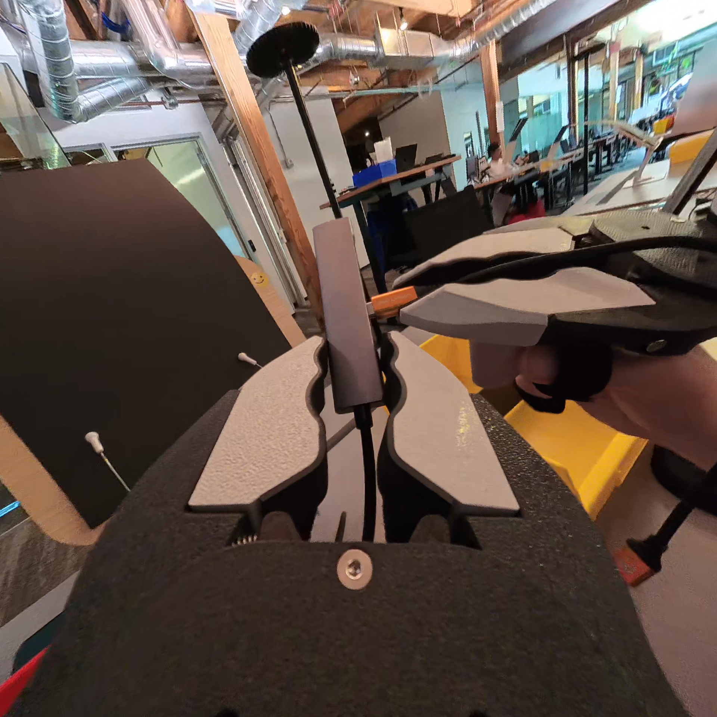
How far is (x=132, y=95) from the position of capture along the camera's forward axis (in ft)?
8.790

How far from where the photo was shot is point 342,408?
125 mm

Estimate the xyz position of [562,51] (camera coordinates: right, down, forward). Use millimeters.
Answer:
(3342, -5034, 4936)

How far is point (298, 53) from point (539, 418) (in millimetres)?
2190

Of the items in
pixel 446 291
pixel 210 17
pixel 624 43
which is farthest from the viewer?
pixel 624 43

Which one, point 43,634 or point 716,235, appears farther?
point 43,634

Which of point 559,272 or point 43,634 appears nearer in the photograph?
point 559,272

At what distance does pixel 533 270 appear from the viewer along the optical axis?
13.4 cm

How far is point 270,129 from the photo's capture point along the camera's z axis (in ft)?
15.130

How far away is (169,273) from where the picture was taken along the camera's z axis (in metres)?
0.393

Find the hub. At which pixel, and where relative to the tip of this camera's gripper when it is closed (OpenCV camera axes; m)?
(351,322), offset (-0.002, -0.007, -0.010)

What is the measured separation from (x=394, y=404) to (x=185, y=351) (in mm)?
358

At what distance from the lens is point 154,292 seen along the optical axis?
14.86 inches

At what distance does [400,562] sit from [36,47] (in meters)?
3.396

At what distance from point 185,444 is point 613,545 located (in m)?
0.376

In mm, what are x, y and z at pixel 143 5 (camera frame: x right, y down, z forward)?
(-1564, -2575, 2194)

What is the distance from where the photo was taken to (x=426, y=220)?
141.3cm

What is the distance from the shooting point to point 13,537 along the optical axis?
6.117ft
